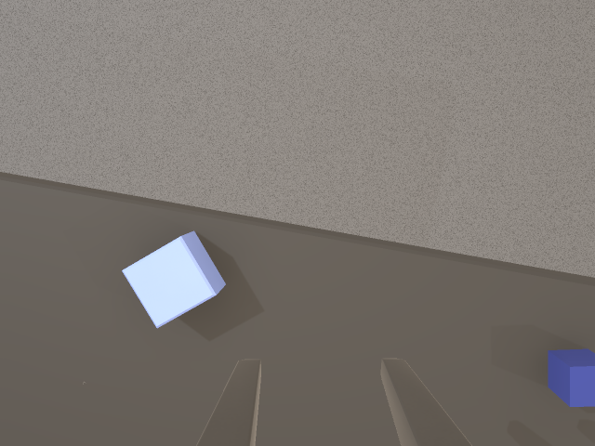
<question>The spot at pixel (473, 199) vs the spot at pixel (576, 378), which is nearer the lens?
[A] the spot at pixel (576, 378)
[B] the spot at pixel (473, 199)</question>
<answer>[A] the spot at pixel (576, 378)</answer>
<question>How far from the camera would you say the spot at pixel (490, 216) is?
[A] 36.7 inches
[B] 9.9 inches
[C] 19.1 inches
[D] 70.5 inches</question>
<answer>[A] 36.7 inches</answer>
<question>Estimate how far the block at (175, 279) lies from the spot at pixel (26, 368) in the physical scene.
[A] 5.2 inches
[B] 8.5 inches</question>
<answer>[A] 5.2 inches</answer>
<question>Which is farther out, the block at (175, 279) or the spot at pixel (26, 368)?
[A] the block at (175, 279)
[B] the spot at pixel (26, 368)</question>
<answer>[B] the spot at pixel (26, 368)</answer>
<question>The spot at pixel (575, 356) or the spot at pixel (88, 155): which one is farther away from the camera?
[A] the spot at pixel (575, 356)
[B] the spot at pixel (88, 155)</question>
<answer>[B] the spot at pixel (88, 155)</answer>
